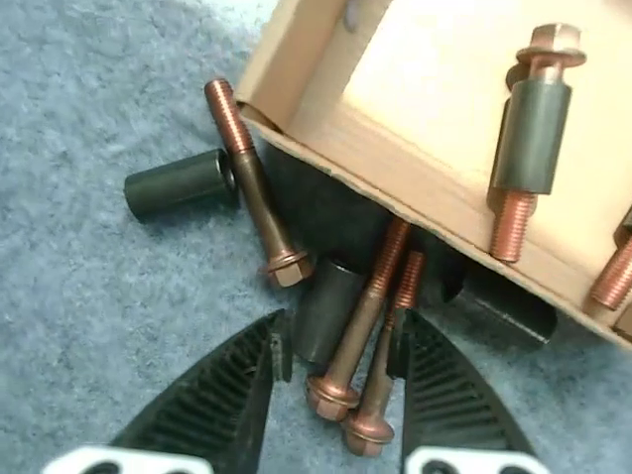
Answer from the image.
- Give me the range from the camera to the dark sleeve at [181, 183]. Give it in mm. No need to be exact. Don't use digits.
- one hundred fifty millimetres
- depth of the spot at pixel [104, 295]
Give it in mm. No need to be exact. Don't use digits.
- one hundred seventy-two millimetres
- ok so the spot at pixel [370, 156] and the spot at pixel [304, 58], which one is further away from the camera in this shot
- the spot at pixel [370, 156]
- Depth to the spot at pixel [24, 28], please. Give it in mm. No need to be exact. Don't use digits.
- one hundred sixty-three millimetres
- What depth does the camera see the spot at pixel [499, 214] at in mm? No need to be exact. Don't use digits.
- one hundred fifty-six millimetres
